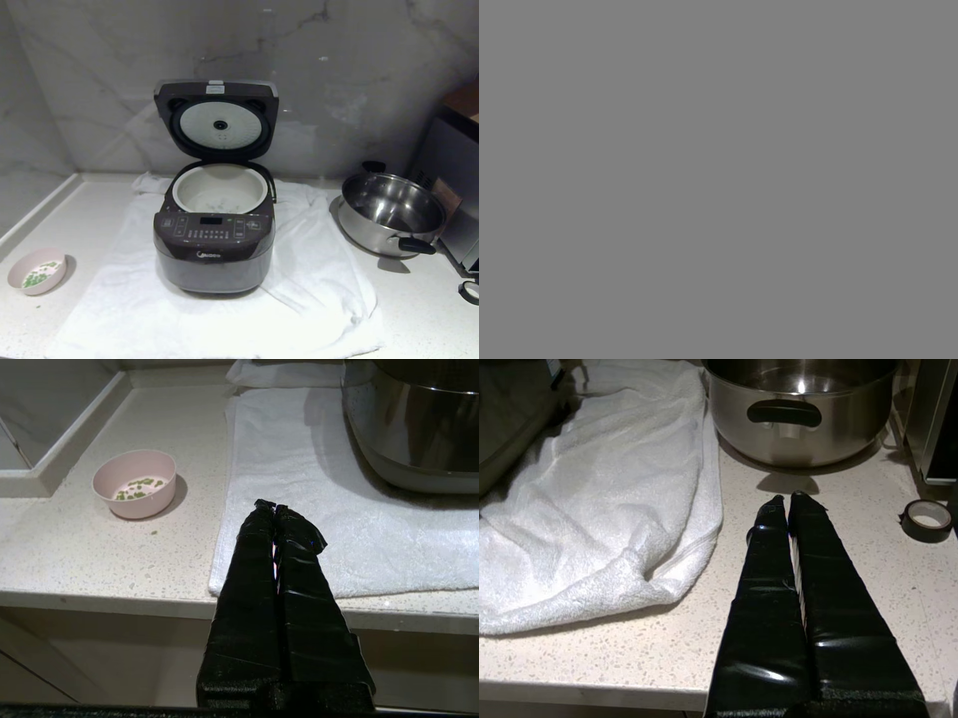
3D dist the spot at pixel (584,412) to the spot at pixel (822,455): 379 millimetres
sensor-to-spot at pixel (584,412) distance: 639 millimetres
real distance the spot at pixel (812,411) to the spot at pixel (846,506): 131 millimetres
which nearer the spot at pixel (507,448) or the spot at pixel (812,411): the spot at pixel (812,411)
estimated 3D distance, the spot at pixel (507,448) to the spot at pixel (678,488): 205 millimetres
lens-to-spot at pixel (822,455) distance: 481 millimetres
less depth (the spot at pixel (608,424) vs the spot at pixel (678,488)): the spot at pixel (678,488)
